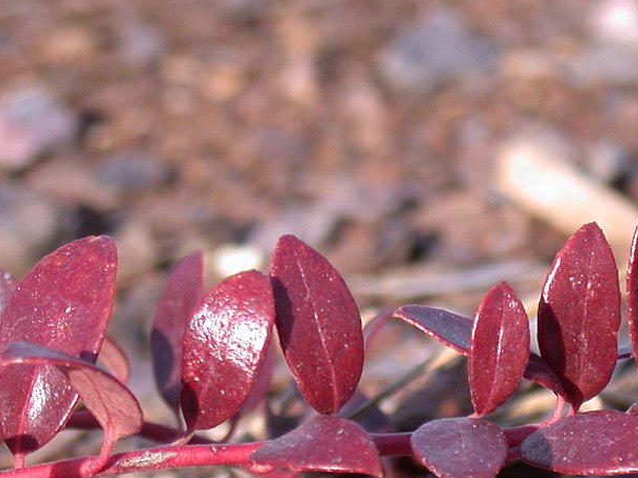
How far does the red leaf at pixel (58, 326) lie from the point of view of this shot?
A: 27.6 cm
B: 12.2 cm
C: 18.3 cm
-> B
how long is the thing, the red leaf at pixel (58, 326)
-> 1.4 cm.
